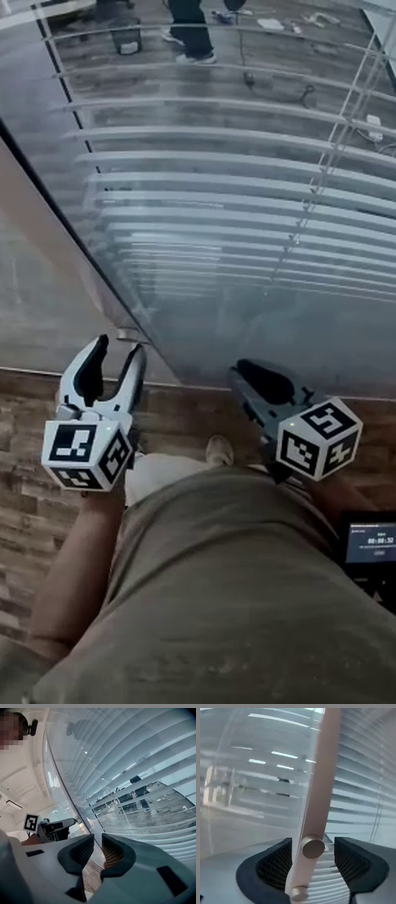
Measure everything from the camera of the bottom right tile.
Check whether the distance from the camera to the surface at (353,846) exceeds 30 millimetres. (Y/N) Y
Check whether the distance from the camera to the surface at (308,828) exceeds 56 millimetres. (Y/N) Y
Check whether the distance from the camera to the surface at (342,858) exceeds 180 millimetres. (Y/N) N
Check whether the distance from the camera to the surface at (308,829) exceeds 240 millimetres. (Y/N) N
